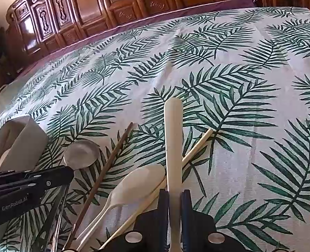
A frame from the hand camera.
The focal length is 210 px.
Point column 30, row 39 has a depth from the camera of 1.516 m.
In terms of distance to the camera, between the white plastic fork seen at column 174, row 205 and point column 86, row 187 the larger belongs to point column 86, row 187.
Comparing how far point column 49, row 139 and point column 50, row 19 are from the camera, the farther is point column 50, row 19.
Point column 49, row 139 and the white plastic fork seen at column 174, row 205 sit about 0.284 m from each other.
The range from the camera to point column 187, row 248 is 0.071 m.
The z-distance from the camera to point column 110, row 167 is 0.229 m.
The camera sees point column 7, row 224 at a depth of 0.223 m.
